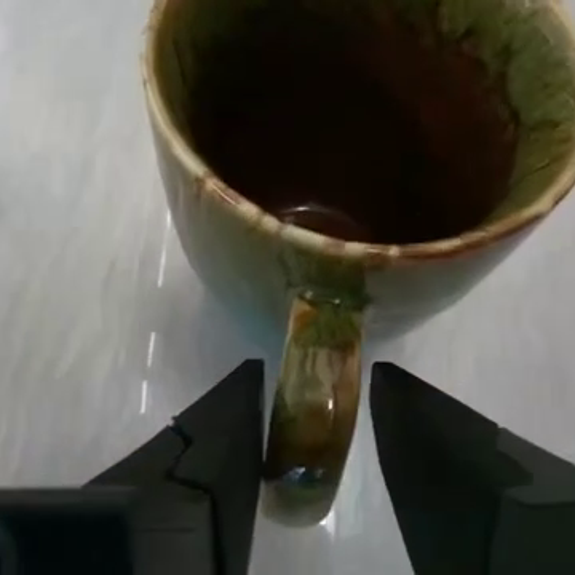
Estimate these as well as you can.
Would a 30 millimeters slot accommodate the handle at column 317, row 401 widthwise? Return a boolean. true
